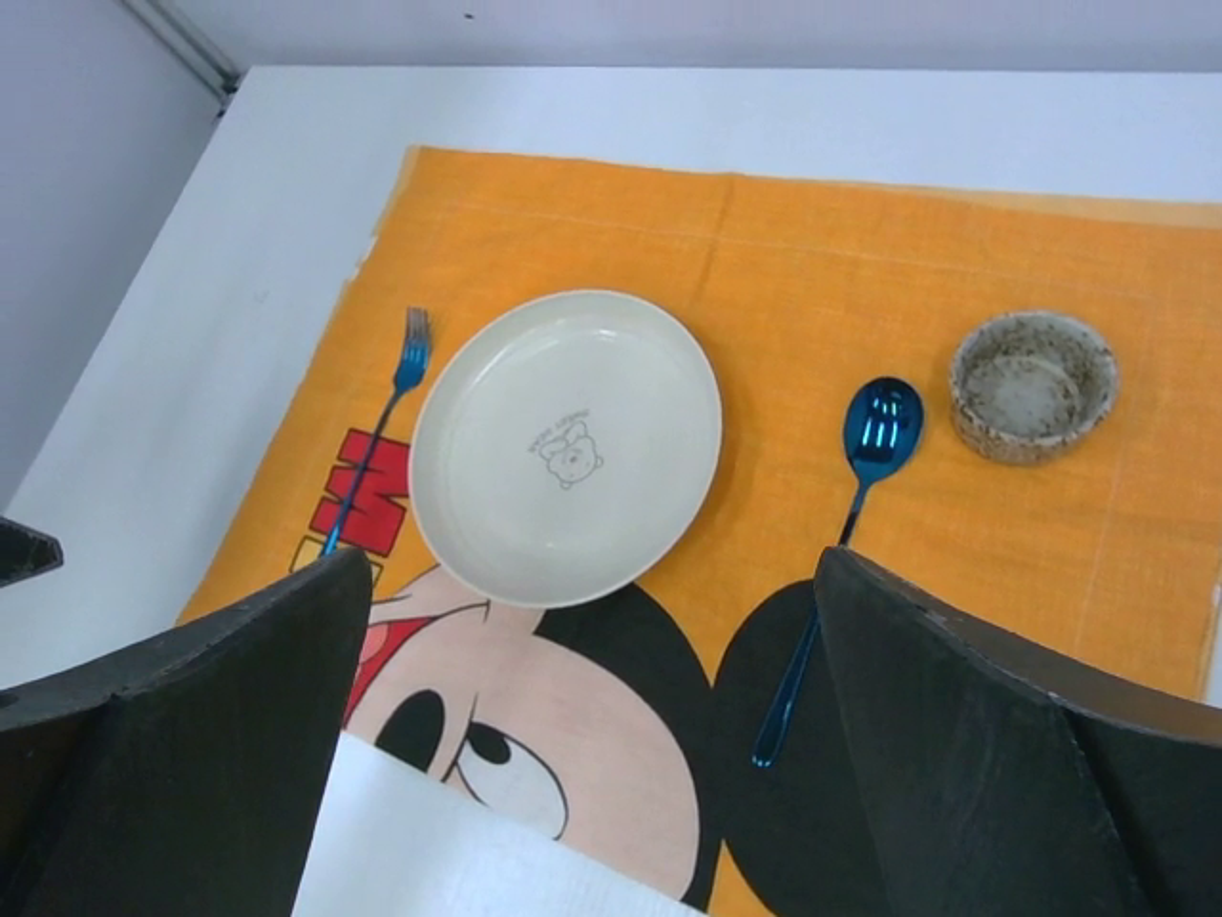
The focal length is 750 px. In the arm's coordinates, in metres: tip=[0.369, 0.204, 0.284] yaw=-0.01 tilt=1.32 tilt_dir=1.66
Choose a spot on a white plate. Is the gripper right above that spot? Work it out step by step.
White plate: at (566, 444)
Going straight down, the gripper lands at: (764, 710)
Error right in the picture: about -0.108 m
Error up in the picture: about 0.159 m
Picture right, in the arm's axes = (cos(yaw), sin(yaw)) = (cos(-0.01), sin(-0.01)) = (1.000, -0.010)
Picture up, in the arm's axes = (-sin(yaw), cos(yaw)) = (0.010, 1.000)
Move = error right * picture right + error up * picture up = -0.108 * (1.000, -0.010) + 0.159 * (0.010, 1.000) = (-0.106, 0.160) m
Target = tip + move = (0.369, 0.204) + (-0.106, 0.160) = (0.263, 0.364) m
Length of the move = sqrt((-0.106)^2 + 0.160^2) = 0.192 m
Lined up (within 0.02 m)? 0.192 >= 0.02, so no
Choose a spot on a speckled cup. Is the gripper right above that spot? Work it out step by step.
Speckled cup: at (1033, 373)
Going straight down, the gripper lands at: (764, 710)
Error right in the picture: about 0.153 m
Error up in the picture: about 0.162 m
Picture right, in the arm's axes = (cos(yaw), sin(yaw)) = (cos(-0.01), sin(-0.01)) = (1.000, -0.010)
Picture up, in the arm's axes = (-sin(yaw), cos(yaw)) = (0.010, 1.000)
Move = error right * picture right + error up * picture up = 0.153 * (1.000, -0.010) + 0.162 * (0.010, 1.000) = (0.155, 0.160) m
Target = tip + move = (0.369, 0.204) + (0.155, 0.160) = (0.524, 0.364) m
Length of the move = sqrt(0.155^2 + 0.160^2) = 0.223 m
Lined up (within 0.02 m)? 0.223 >= 0.02, so no
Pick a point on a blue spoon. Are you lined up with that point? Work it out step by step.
Blue spoon: at (884, 419)
Going straight down, the gripper lands at: (764, 710)
Error right in the picture: about 0.076 m
Error up in the picture: about 0.137 m
Picture right, in the arm's axes = (cos(yaw), sin(yaw)) = (cos(-0.01), sin(-0.01)) = (1.000, -0.010)
Picture up, in the arm's axes = (-sin(yaw), cos(yaw)) = (0.010, 1.000)
Move = error right * picture right + error up * picture up = 0.076 * (1.000, -0.010) + 0.137 * (0.010, 1.000) = (0.077, 0.136) m
Target = tip + move = (0.369, 0.204) + (0.077, 0.136) = (0.446, 0.340) m
Length of the move = sqrt(0.077^2 + 0.136^2) = 0.156 m
Lined up (within 0.02 m)? 0.156 >= 0.02, so no
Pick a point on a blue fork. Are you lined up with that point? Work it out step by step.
Blue fork: at (417, 342)
Going straight down, the gripper lands at: (764, 710)
Error right in the picture: about -0.221 m
Error up in the picture: about 0.252 m
Picture right, in the arm's axes = (cos(yaw), sin(yaw)) = (cos(-0.01), sin(-0.01)) = (1.000, -0.010)
Picture up, in the arm's axes = (-sin(yaw), cos(yaw)) = (0.010, 1.000)
Move = error right * picture right + error up * picture up = -0.221 * (1.000, -0.010) + 0.252 * (0.010, 1.000) = (-0.218, 0.254) m
Target = tip + move = (0.369, 0.204) + (-0.218, 0.254) = (0.151, 0.458) m
Length of the move = sqrt((-0.218)^2 + 0.254^2) = 0.335 m
Lined up (within 0.02 m)? 0.335 >= 0.02, so no
